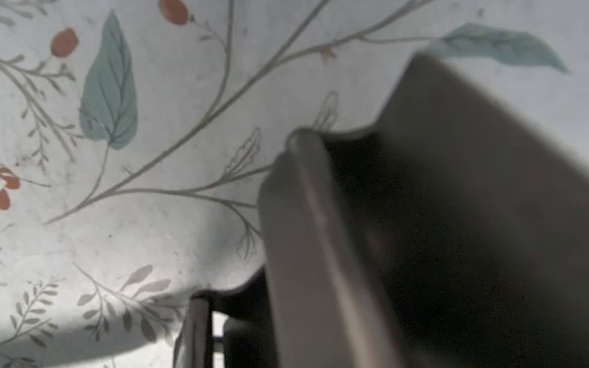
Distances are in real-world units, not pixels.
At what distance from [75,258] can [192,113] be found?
6.3 centimetres

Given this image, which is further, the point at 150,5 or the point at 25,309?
the point at 25,309

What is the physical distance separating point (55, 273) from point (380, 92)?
0.117 m

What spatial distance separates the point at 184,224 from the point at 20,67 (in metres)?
0.064

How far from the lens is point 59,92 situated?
0.290 feet

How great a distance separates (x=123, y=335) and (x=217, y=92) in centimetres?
9.0

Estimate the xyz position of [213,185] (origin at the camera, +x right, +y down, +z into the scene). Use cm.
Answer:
(-2.5, 0.0, 10.4)

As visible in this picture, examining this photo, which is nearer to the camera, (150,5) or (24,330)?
(150,5)

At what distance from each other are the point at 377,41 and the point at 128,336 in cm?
12.1

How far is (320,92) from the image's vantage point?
0.328ft

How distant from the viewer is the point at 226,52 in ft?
0.305

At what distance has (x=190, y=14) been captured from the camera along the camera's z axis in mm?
89

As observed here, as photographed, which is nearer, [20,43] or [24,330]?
[20,43]

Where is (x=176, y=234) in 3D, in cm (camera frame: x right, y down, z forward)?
(-3.9, 1.5, 10.7)

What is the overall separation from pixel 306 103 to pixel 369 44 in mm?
20

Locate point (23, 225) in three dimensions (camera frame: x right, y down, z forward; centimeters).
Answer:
(-9.0, 1.2, 9.8)

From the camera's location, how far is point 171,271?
4.34 inches

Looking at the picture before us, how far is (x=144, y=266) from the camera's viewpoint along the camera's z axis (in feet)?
0.355

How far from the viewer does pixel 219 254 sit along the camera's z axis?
0.111 metres

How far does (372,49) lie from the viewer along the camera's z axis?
0.324 ft

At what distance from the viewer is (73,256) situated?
104 mm
